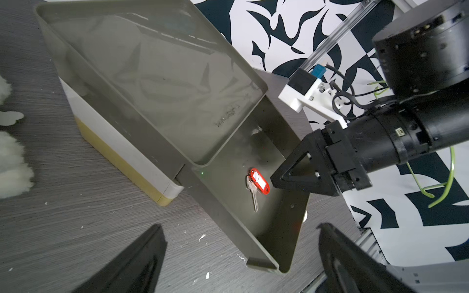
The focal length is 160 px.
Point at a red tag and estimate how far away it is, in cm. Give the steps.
Pixel: (256, 177)
Edges: (250, 170), (269, 192)
Apparent span = √((269 − 250)² + (192 − 170)²) = 29 px
Actual span ≈ 4.9 cm
Depth = focal length × actual span ÷ apparent span = 160 × 4.9 ÷ 29 = 27.0 cm
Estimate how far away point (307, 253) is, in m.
0.45
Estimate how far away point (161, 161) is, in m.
0.18
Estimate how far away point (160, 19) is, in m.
0.22
